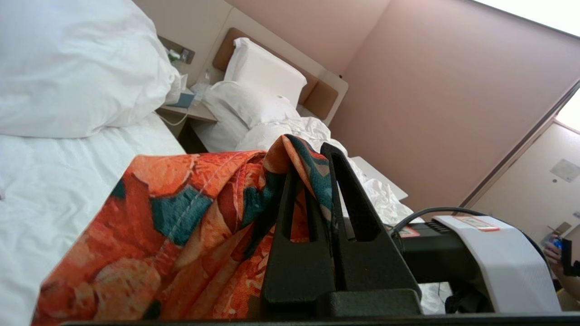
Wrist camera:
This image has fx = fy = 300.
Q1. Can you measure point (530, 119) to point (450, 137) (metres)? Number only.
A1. 0.546

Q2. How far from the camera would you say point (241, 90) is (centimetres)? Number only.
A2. 170.3

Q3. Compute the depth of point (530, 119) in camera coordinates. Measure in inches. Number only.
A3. 84.9

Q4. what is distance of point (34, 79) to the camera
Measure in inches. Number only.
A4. 27.0

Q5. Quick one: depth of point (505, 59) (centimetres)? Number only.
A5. 222.5

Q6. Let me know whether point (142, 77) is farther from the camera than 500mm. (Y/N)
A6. Y

